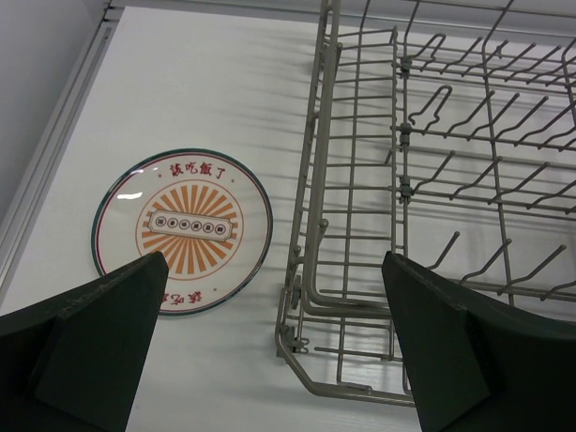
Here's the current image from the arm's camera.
Between the orange sunburst near (181, 230) and point (86, 322), the distance is 0.339 m.
From where the picture was taken, point (149, 378) is about 0.363 m away.
Seen from the camera, the orange sunburst near (181, 230) lies at a depth of 0.421 m.
Between point (86, 322) and point (171, 126), the one that lies farther from the camera is point (171, 126).
